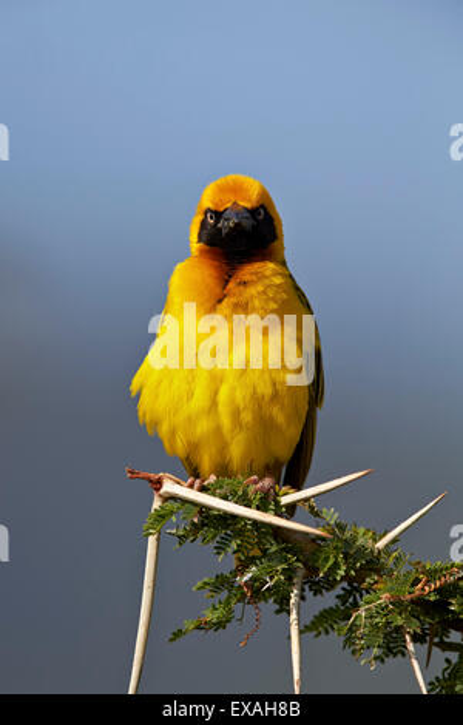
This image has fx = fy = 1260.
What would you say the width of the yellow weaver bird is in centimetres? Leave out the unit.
5.8

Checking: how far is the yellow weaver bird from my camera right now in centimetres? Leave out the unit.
42.0

